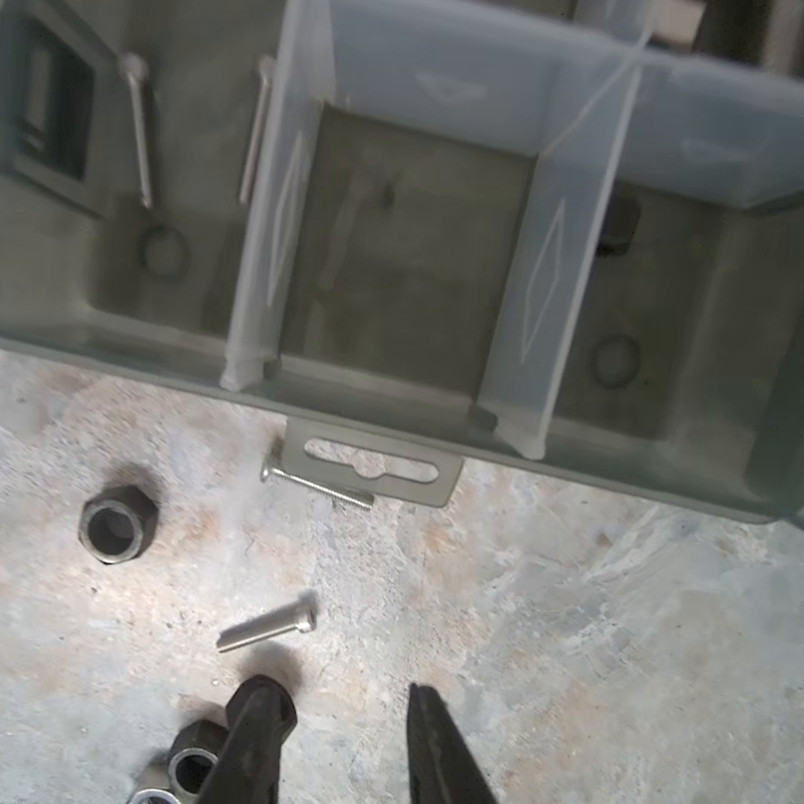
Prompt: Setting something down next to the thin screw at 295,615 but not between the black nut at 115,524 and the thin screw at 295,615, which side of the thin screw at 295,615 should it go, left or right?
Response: right

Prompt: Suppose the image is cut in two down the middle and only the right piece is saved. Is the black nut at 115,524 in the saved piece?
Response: no

